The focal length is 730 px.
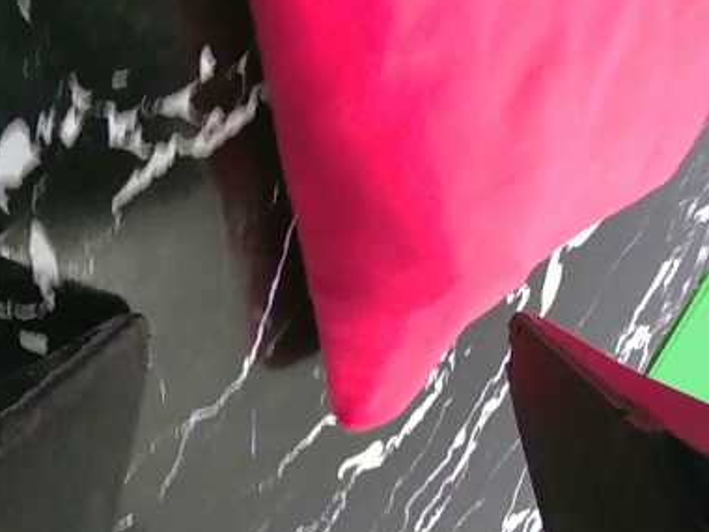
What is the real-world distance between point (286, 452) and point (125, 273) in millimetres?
85

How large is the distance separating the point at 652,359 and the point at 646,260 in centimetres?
10.0

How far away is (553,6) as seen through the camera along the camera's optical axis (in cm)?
17.4

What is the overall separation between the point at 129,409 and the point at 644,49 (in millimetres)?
172

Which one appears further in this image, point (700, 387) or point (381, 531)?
point (700, 387)

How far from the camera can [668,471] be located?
0.082 m

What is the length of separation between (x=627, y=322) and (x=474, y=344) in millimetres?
151

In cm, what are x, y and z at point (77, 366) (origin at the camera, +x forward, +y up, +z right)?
(11.3, -1.6, -4.3)

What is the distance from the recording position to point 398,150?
0.482 ft

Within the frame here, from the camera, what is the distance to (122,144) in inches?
5.25

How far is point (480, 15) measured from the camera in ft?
0.498

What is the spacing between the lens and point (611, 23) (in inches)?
7.71

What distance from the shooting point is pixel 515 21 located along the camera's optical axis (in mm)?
164

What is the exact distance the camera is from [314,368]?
7.99 inches

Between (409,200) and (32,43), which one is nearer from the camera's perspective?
(32,43)

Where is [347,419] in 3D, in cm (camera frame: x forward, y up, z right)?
(18.7, -3.9, -0.2)

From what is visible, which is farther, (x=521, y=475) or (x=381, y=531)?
(x=521, y=475)

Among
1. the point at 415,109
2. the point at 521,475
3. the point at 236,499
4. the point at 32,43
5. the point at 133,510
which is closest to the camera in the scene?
the point at 32,43

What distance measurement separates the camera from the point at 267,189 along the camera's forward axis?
165 millimetres

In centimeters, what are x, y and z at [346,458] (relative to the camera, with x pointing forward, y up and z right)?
(23.3, -6.1, -0.3)

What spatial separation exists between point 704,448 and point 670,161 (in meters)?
0.195

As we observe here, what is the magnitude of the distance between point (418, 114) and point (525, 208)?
52 millimetres

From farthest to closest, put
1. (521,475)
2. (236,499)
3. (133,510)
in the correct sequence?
1. (521,475)
2. (236,499)
3. (133,510)
